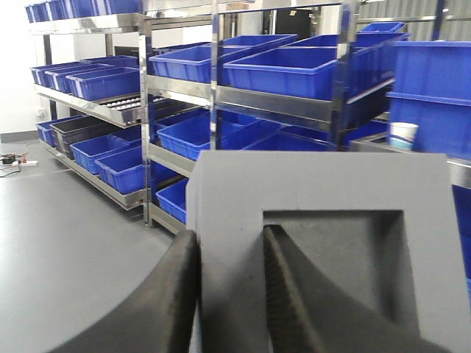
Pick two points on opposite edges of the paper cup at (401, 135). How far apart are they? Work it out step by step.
Real span ~ 7.1 cm
Opposite edges: (389, 134), (414, 137)
Span in pixels = sqrt((414 - 389)**2 + (137 - 134)**2) = 25 px
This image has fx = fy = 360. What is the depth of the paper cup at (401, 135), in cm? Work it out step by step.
Depth = focal length * real span / span in pixels = 360 * 7.1 / 25 = 102.2 cm
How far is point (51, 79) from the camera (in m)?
2.988
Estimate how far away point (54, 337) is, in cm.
148.1
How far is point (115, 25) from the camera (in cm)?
203.5
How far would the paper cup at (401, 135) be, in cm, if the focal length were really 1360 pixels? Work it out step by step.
Depth = focal length * real span / span in pixels = 1360 * 7.1 / 25 = 386.2 cm
